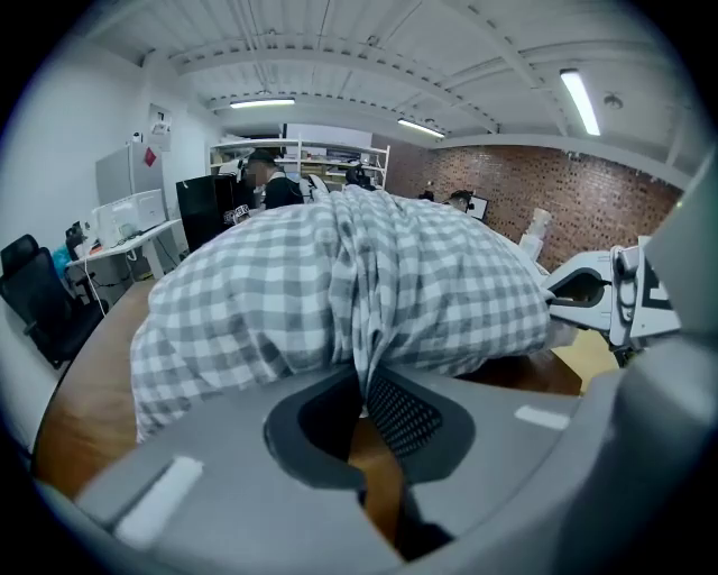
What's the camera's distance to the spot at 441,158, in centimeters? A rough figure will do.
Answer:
368 cm
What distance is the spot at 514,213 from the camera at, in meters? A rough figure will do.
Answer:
2.39 m
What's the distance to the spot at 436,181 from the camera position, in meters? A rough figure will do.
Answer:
3.94 m
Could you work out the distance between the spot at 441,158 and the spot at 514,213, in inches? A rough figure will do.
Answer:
96 in
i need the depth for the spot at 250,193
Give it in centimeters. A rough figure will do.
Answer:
164 cm
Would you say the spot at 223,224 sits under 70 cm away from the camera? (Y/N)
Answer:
N
